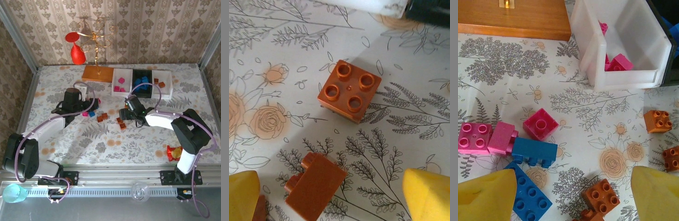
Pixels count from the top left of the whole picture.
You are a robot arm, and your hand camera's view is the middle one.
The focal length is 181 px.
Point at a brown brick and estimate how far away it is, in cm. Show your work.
Pixel: (315, 186)
Opposite edges: (294, 211), (330, 160)
Size in pixels = sqrt((330 - 294)**2 + (211 - 160)**2) = 62 px
Physical size ~ 3.1 cm
Depth = focal length * physical size / size in pixels = 181 * 3.1 / 62 = 9.1 cm
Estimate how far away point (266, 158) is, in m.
0.131
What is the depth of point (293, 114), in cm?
13.7
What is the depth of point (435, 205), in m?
0.067
